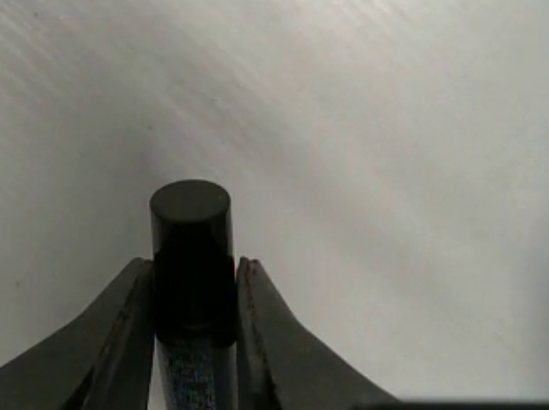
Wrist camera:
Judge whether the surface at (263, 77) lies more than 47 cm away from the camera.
no
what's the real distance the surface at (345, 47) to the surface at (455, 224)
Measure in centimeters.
6.3 cm
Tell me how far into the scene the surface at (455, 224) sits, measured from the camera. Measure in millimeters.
208 mm
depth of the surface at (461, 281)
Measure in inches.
8.5 in
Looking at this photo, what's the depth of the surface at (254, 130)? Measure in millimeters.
192 mm
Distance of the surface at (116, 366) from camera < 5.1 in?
yes
